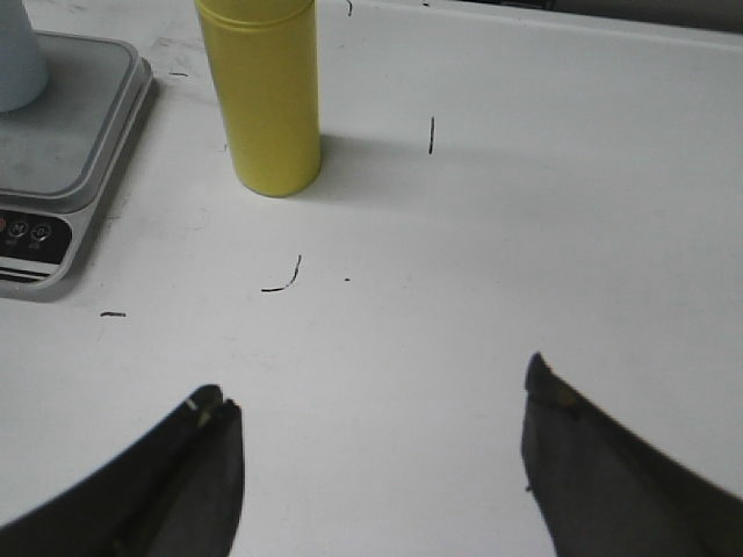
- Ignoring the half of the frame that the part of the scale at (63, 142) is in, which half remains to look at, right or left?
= right
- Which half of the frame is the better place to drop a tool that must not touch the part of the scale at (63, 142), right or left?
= right
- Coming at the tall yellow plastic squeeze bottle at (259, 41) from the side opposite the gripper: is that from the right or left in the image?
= left
